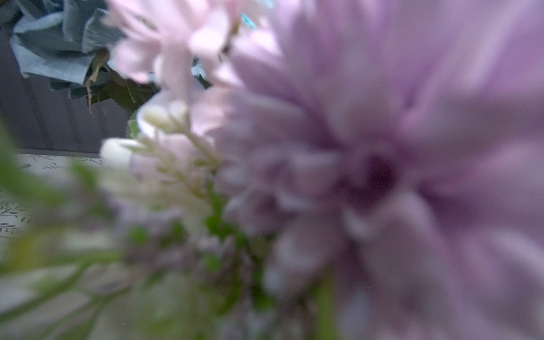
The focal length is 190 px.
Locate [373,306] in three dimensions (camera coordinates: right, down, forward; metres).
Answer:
(0.026, 0.033, 0.050)

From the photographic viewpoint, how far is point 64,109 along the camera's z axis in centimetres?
43.7

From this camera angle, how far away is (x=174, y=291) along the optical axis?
61 millimetres

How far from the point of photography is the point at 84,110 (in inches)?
17.75

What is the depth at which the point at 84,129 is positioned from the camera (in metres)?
0.47

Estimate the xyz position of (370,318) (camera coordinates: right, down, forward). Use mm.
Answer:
(25, 36, 49)

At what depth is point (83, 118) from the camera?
18.05 inches

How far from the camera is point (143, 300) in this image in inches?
2.34

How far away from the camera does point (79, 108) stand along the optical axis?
0.45 meters

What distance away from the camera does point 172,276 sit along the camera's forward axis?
0.06 m

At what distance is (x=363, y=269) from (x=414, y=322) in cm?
1.5

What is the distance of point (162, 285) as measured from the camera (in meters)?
0.06

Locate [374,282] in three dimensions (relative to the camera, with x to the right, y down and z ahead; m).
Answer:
(0.027, 0.028, 0.051)
